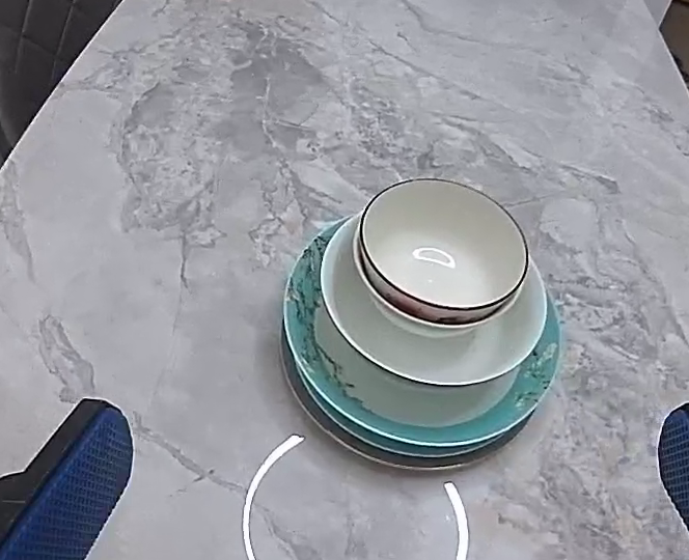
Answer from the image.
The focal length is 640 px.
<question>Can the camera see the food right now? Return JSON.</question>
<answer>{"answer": false}</answer>
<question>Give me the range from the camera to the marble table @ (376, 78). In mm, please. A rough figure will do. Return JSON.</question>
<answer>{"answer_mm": 677}</answer>
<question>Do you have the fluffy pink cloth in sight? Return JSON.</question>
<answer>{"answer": false}</answer>
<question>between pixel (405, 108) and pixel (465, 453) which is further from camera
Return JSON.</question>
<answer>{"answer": "pixel (405, 108)"}</answer>
